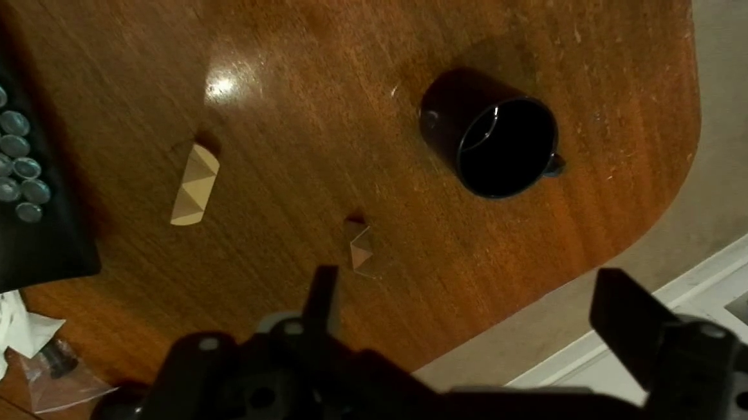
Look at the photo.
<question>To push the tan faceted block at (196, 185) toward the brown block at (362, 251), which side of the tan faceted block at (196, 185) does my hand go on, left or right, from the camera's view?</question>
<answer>left</answer>
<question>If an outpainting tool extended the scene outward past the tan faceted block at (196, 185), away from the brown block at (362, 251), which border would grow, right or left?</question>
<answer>left</answer>
